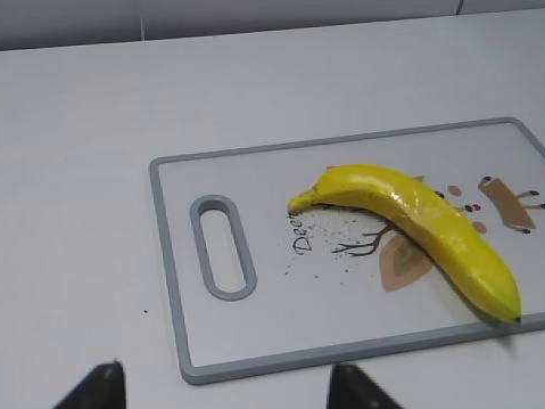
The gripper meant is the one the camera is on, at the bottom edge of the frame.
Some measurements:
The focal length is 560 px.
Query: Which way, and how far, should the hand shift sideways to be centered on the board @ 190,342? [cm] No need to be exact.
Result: left by 2 cm
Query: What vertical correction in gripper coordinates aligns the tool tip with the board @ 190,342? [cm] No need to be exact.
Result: down by 12 cm
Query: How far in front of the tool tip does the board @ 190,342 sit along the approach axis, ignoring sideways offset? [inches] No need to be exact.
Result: 9 in
